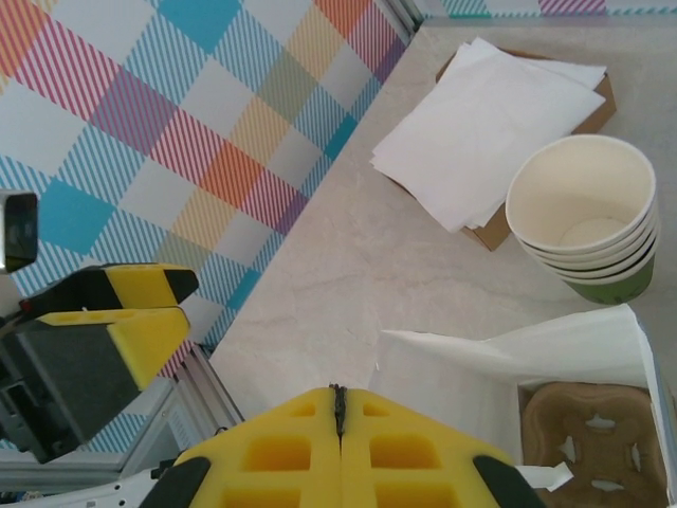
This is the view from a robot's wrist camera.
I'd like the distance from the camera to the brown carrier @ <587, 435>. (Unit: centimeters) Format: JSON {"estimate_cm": 35.7}
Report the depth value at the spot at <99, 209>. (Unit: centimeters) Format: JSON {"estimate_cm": 59.8}
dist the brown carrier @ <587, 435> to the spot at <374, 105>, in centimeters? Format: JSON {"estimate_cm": 57.4}
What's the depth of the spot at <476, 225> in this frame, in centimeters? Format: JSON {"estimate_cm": 44.3}
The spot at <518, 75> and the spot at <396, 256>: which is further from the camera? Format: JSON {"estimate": "spot at <396, 256>"}
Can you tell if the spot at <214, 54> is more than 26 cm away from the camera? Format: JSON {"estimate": true}
